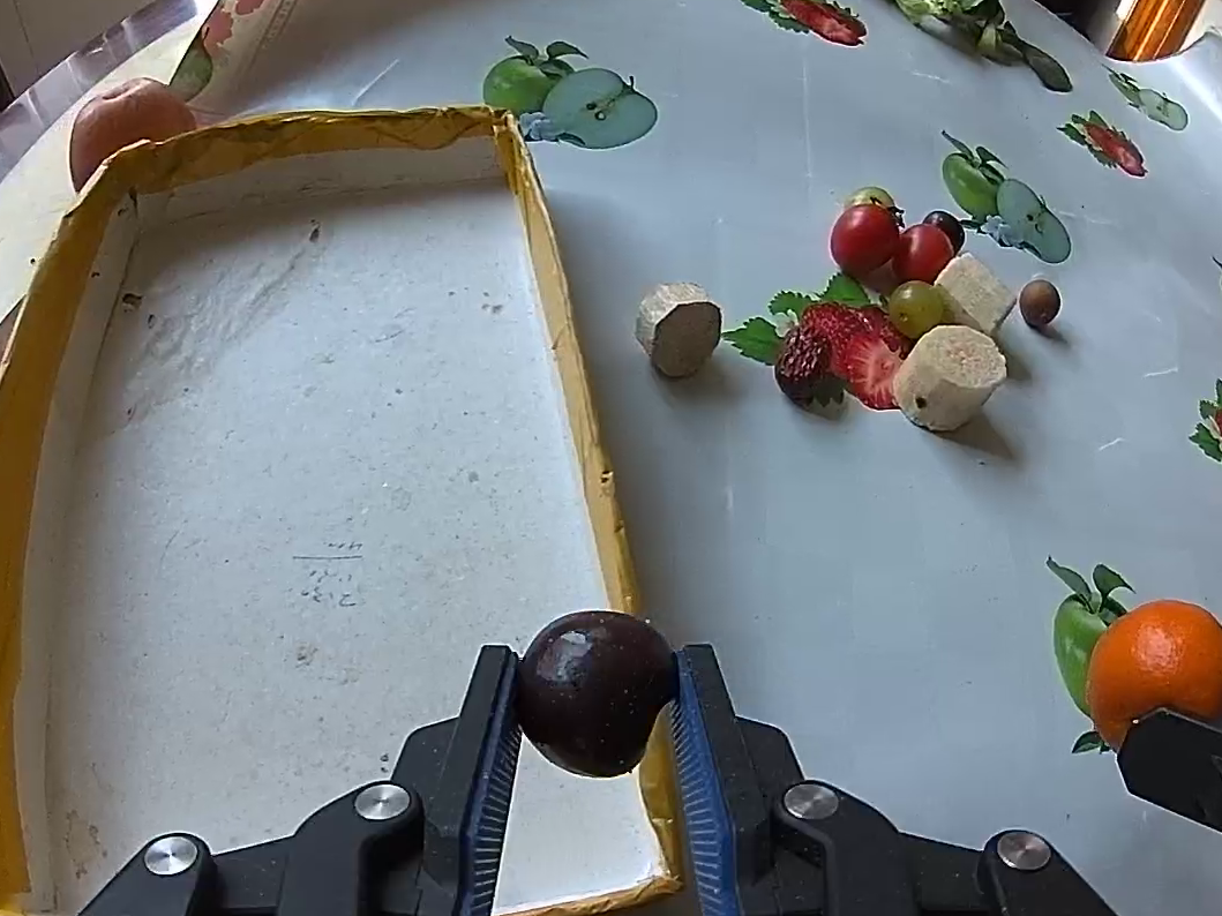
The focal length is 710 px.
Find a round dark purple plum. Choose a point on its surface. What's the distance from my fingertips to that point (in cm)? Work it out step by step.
Where the fingertips would meet: at (592, 669), depth: about 13.1 cm
Round dark purple plum: at (594, 706), depth: about 10.8 cm
Forward = object depth - fingertip depth = 10.8 - 13.1 = -2.3 cm
Right of the fingertips: about 0.0 cm
Down from the fingertips: about 0.0 cm
Total distance = sqrt(forward^2 + right^2 + down^2) = sqrt((-2.3)^2 + 0.0^2 + 0.0^2) = 2.3 cm
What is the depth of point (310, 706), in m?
0.183
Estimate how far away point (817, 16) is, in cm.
37.3
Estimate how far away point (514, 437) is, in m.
0.232
